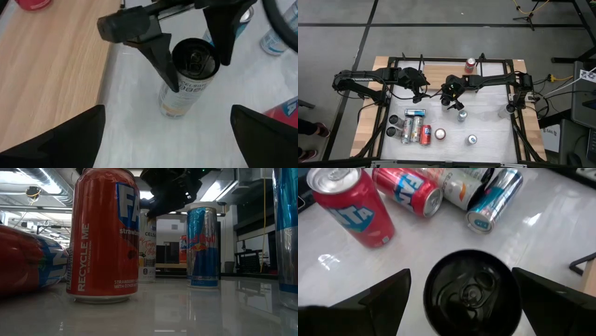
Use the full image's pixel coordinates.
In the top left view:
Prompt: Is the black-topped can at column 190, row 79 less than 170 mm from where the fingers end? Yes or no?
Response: yes

